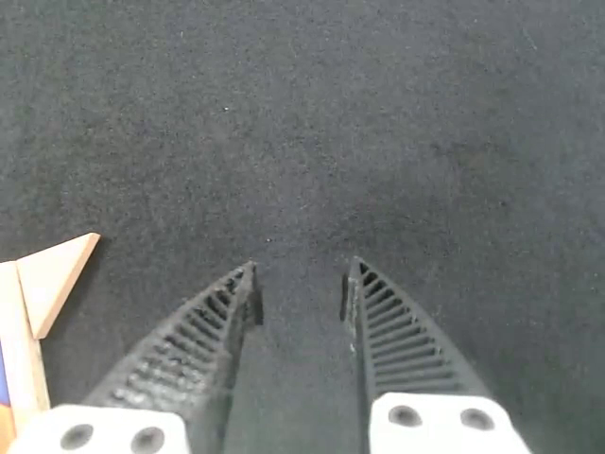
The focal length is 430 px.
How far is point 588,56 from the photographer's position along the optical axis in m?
0.205

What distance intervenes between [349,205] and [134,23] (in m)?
0.141

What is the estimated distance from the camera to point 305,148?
199mm

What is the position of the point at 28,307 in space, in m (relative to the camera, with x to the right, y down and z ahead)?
(-0.112, 0.036, 0.180)

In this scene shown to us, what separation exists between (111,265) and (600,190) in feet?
0.720

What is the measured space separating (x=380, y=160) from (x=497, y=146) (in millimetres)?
54

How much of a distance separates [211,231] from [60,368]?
0.276 ft

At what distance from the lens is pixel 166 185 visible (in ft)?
0.645

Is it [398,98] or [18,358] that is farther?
[398,98]

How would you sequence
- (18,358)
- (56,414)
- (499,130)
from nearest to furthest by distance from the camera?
(56,414)
(18,358)
(499,130)

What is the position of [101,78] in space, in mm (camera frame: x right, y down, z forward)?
(-95, -69, 209)

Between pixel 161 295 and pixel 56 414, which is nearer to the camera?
pixel 56 414

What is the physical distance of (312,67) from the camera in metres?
0.208

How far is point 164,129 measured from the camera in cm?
20.3

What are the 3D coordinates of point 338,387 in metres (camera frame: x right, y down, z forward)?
(0.017, 0.069, 0.178)

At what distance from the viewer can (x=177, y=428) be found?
2.86 inches

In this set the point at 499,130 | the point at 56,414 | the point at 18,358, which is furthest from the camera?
the point at 499,130

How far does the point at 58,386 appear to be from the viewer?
18.0 cm

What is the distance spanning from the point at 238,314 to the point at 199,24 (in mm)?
164

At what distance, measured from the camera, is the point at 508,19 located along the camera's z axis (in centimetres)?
21.0

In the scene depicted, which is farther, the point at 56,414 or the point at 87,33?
the point at 87,33

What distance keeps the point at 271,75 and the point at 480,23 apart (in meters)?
0.105

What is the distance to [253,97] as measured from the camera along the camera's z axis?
0.205m
